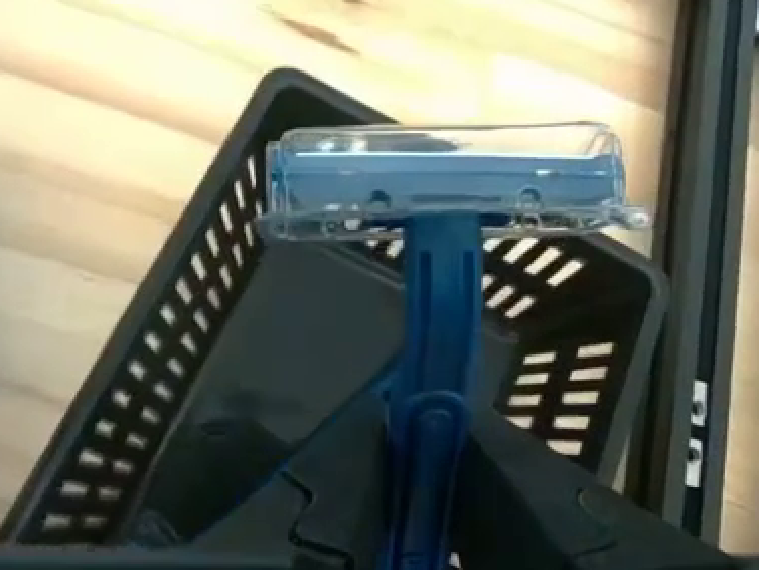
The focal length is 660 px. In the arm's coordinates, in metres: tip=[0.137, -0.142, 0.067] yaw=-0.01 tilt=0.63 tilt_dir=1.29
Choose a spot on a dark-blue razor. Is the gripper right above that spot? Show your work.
Dark-blue razor: pixel (431, 242)
Going straight down, the gripper lands at: (342, 438)
Offset right in the picture ≈ -0.010 m (as if seen from straight overhead; perspective puts the point's pixel right of the landing spot)
Offset up in the picture ≈ 0.017 m
Picture right, in the arm's axes = (cos(yaw), sin(yaw)) = (cos(-0.01), sin(-0.01)) = (1.000, -0.010)
Picture up, in the arm's axes = (-sin(yaw), cos(yaw)) = (0.010, 1.000)
Move = offset right * picture right + offset up * picture up = -0.010 * (1.000, -0.010) + 0.017 * (0.010, 1.000) = (-0.010, 0.017) m
New position = tip + move = (0.137, -0.142) + (-0.010, 0.017) = (0.127, -0.125) m
Distance to move = sqrt((-0.010)^2 + 0.017^2) = 0.01972 m
Lined up (within 0.02 m)? 0.01972 < 0.02, so yes
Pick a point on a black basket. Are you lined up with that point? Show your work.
Black basket: pixel (228, 413)
Going straight down, the gripper lands at: (342, 438)
Offset right in the picture ≈ -0.033 m
Offset up in the picture ≈ 0.006 m
Picture right, in the arm's axes = (cos(yaw), sin(yaw)) = (cos(-0.01), sin(-0.01)) = (1.000, -0.010)
Picture up, in the arm's axes = (-sin(yaw), cos(yaw)) = (0.010, 1.000)
Move = offset right * picture right + offset up * picture up = -0.033 * (1.000, -0.010) + 0.006 * (0.010, 1.000) = (-0.033, 0.006) m
New position = tip + move = (0.137, -0.142) + (-0.033, 0.006) = (0.104, -0.136) m
Distance to move = sqrt((-0.033)^2 + 0.006^2) = 0.034 m
Lined up (within 0.02 m)? 0.034 >= 0.02, so no
